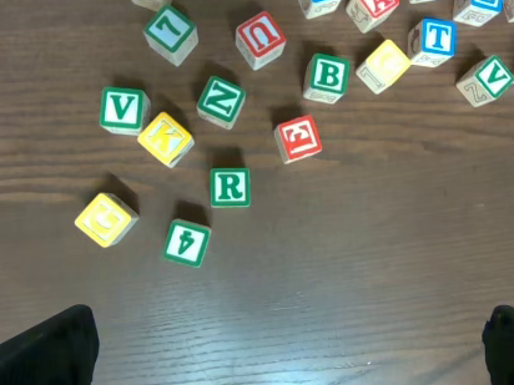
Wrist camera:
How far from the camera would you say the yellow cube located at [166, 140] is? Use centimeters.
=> approx. 30.8 cm
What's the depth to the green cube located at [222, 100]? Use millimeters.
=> approx. 315 mm
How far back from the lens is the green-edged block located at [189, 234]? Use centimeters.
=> approx. 30.7 cm
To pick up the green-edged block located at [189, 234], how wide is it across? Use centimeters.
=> approx. 3.0 cm
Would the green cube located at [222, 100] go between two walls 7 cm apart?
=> yes
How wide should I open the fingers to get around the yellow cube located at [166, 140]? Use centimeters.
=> approx. 3.4 cm
